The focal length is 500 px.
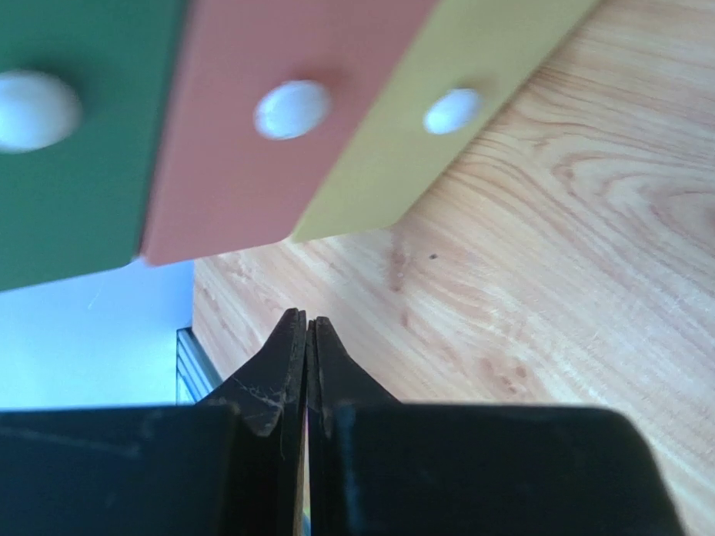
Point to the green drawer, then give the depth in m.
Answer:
(9,188), 0.125 m

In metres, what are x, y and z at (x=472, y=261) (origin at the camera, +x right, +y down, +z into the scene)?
(0.055, -0.003, 0.250)

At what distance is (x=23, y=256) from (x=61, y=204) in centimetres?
2.9

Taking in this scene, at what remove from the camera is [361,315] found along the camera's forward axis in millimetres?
331

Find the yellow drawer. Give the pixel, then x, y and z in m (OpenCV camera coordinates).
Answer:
(426,153), at (0.029, -0.049, 0.218)

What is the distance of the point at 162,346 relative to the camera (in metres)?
0.690

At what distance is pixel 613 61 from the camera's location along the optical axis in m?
0.185

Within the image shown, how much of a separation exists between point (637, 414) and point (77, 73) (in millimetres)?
217

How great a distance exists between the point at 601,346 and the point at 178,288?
0.557 metres

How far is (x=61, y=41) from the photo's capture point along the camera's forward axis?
100 millimetres

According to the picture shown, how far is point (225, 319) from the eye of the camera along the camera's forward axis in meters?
0.531

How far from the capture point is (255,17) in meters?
0.118

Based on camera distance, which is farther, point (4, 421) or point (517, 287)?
point (517, 287)

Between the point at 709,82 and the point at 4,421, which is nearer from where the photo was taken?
the point at 4,421

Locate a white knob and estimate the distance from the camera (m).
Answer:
(16, 109), 0.100 m

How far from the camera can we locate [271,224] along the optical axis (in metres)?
0.207

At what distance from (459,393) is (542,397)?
0.050m

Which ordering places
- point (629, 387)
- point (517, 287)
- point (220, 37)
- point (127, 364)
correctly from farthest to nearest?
point (127, 364)
point (517, 287)
point (629, 387)
point (220, 37)

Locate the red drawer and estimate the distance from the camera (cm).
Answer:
(275,175), 17.7 cm

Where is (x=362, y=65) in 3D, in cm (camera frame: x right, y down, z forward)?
(0.1, -6.1, 14.9)

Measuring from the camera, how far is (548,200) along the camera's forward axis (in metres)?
0.213
